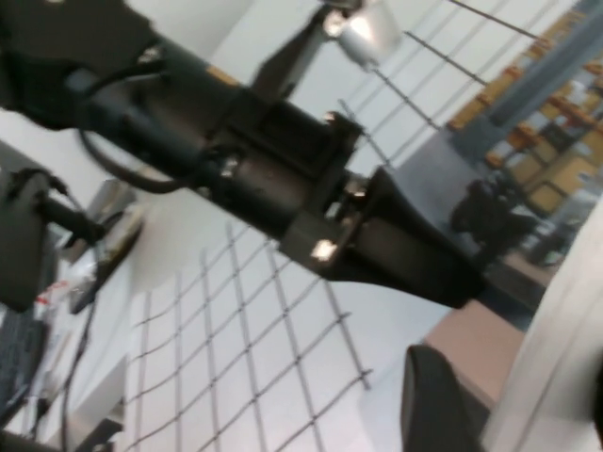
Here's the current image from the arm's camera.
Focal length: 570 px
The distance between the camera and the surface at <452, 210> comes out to 13 in.
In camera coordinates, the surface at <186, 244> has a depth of 24 in.
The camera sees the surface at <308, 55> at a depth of 10 in.
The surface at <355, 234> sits 10 in from the camera.
